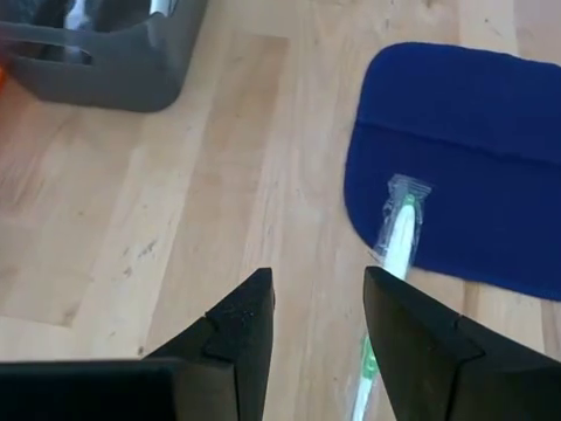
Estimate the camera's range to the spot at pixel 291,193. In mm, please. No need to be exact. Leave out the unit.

259

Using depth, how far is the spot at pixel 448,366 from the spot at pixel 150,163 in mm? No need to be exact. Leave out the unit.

246

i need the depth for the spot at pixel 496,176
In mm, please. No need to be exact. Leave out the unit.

260

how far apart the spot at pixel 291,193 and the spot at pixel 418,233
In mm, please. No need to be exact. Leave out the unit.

87

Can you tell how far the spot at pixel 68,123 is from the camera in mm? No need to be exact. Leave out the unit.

282

